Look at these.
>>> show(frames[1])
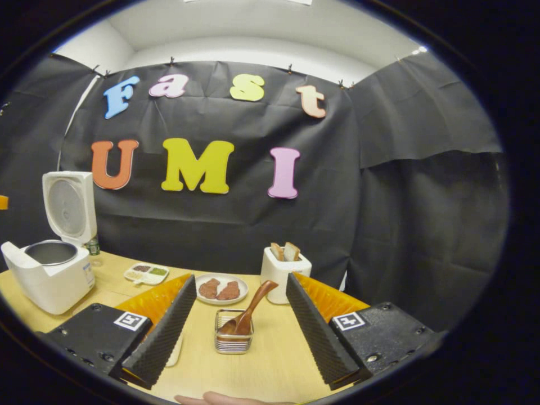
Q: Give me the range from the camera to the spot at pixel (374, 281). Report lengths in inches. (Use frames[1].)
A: 30.3
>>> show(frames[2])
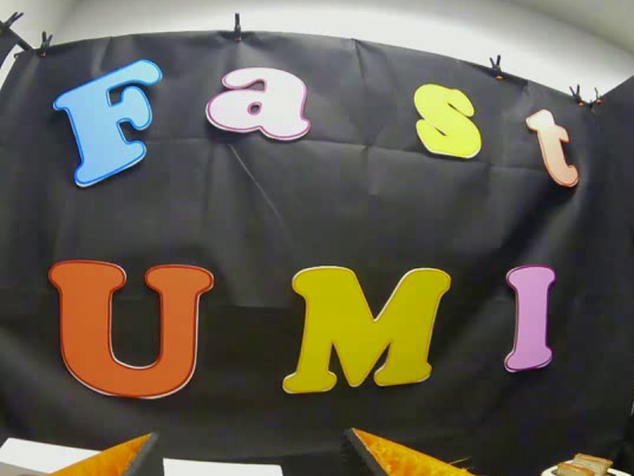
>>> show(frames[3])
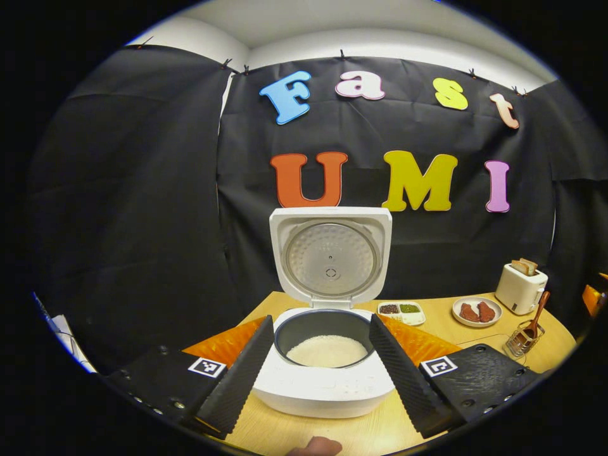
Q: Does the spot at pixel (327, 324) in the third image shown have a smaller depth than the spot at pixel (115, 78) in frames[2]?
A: Yes
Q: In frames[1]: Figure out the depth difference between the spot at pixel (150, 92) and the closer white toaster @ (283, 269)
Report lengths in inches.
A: 8.5
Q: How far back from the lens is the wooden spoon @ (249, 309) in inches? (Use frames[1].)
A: 12.3
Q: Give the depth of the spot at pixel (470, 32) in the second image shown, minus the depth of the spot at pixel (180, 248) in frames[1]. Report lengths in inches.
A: 8.5
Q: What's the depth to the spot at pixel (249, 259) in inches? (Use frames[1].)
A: 36.6
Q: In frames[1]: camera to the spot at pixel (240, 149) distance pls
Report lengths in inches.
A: 35.3
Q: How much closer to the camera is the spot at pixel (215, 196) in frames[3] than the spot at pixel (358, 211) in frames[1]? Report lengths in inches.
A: 7.8
